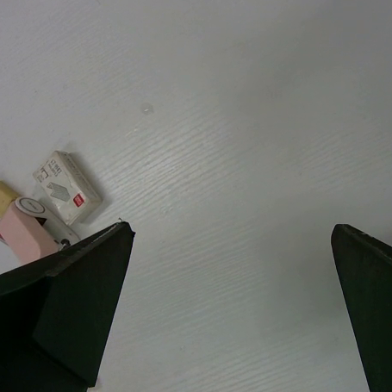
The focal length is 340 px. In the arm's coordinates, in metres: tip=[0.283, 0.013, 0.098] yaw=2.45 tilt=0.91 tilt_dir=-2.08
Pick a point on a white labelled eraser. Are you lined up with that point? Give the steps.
White labelled eraser: pixel (66, 188)
Spot straight below the gripper: (262, 216)
Error right in the image ≈ -0.153 m
Error up in the image ≈ 0.021 m
Image right, in the arm's axes = (cos(yaw), sin(yaw)) = (cos(2.45), sin(2.45)) = (-0.770, 0.638)
Image up, in the arm's axes = (-sin(yaw), cos(yaw)) = (-0.638, -0.770)
Move = error right × image right + error up × image up = -0.153 × (-0.770, 0.638) + 0.021 × (-0.638, -0.770) = (0.104, -0.114) m
Target = tip + move = (0.283, 0.013) + (0.104, -0.114) = (0.387, -0.101) m
Length of the move = √(0.104² + (-0.114)²) = 0.154 m
Lined up (within 0.02 m)? 0.154 ≥ 0.02, so no
